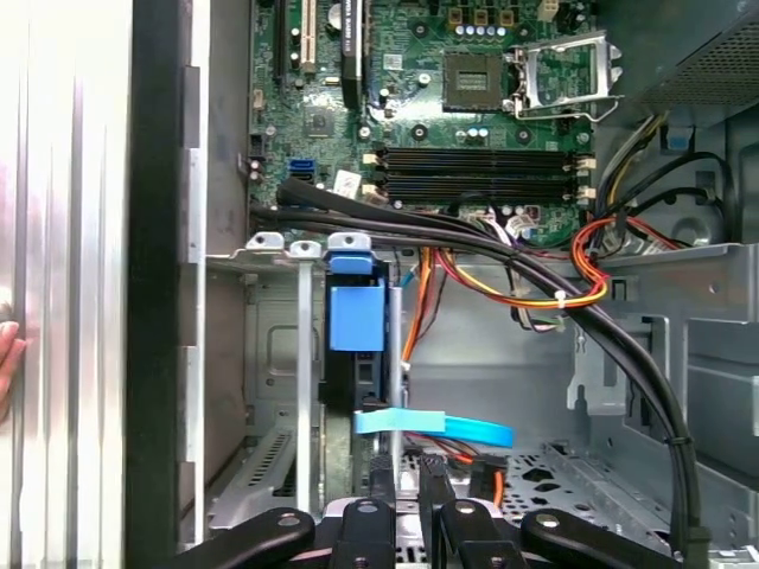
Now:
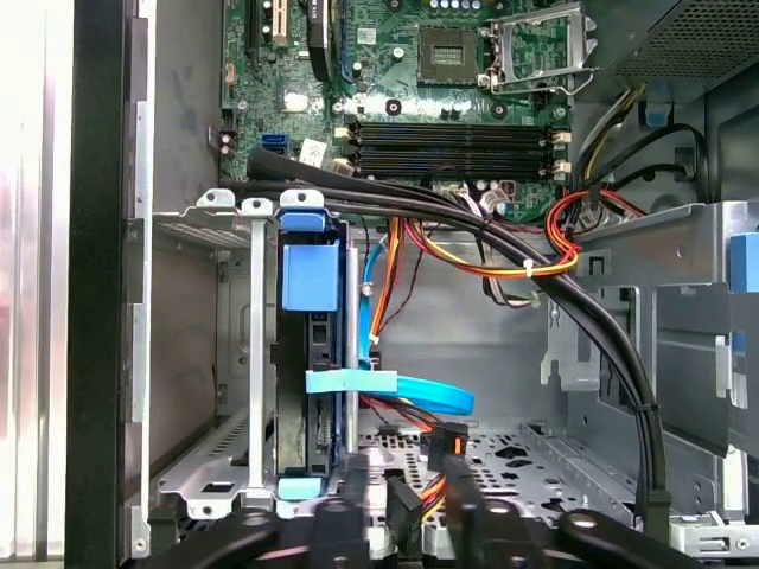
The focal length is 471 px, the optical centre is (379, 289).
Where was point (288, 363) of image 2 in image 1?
[333, 400]
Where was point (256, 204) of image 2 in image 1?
[305, 247]
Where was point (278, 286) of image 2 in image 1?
[325, 326]
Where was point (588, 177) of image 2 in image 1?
[612, 202]
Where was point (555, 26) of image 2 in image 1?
[578, 52]
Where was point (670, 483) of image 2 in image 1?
[704, 515]
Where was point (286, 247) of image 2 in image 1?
[334, 289]
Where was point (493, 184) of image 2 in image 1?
[519, 209]
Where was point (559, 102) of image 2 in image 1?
[582, 127]
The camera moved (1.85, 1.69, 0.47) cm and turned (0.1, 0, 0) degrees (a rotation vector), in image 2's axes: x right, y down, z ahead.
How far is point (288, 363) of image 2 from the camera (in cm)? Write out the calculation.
Match in image 1: (333, 400)
Lens distortion: small
Without the rotation = (333, 400) rotated by (-0.1, 0, 0) degrees = (333, 401)
Shift in x = 333 - 288 = 45 px
Pixels from centre = 333 - 379 = -46 px
Depth = (focal length · move right - pixels from centre · move ahead) / shift = (471 · 1.85 - (-46) · 0.47) / 45 = (871.35 - (-21.62)) / 45 = 892.97 / 45 = 19.8 cm
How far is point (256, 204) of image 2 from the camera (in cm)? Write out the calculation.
Match in image 1: (305, 247)
Lens distortion: small
Without the rotation = (305, 247) rotated by (-0.1, 0, 0) degrees = (305, 248)
Shift in x = 305 - 256 = 49 px
Pixels from centre = 305 - 379 = -74 px
Depth = (focal length · move right - pixels from centre · move ahead) / shift = (471 · 1.85 - (-74) · 0.47) / 49 = (871.35 - (-34.78)) / 49 = 906.13 / 49 = 18.5 cm
